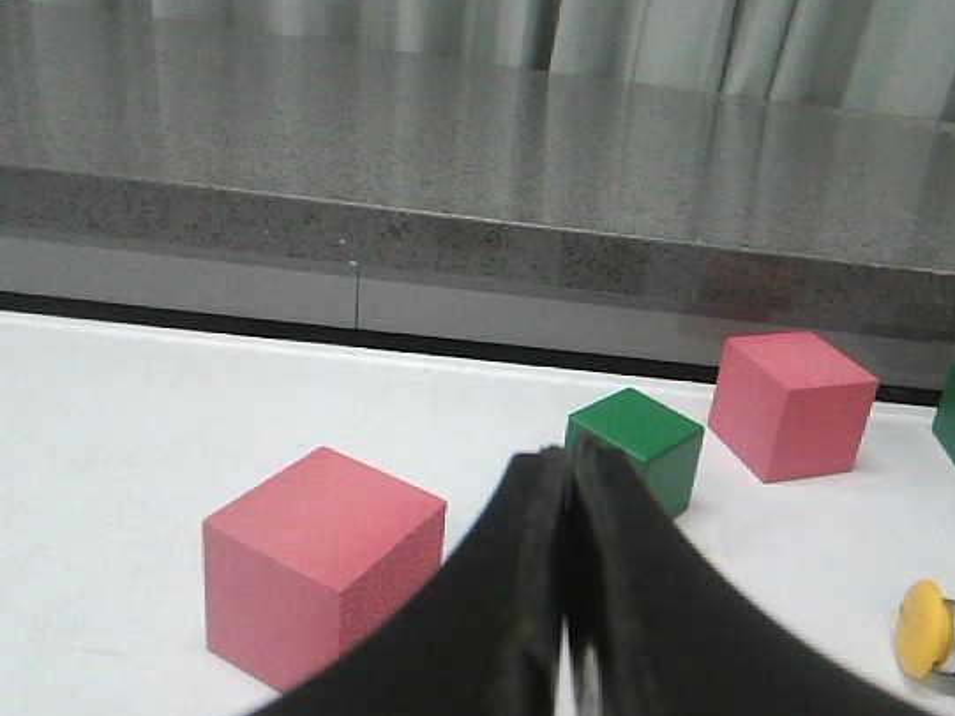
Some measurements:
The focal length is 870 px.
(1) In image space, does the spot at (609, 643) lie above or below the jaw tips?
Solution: Below.
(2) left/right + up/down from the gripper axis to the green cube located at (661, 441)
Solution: 48 millimeters right; 127 millimeters down.
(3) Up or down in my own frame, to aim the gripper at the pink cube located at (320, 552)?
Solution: Down.
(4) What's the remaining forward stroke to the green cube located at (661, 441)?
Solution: 259 millimeters.
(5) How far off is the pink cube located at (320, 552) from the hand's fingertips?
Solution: 201 millimeters.
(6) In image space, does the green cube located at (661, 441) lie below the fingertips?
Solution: No.
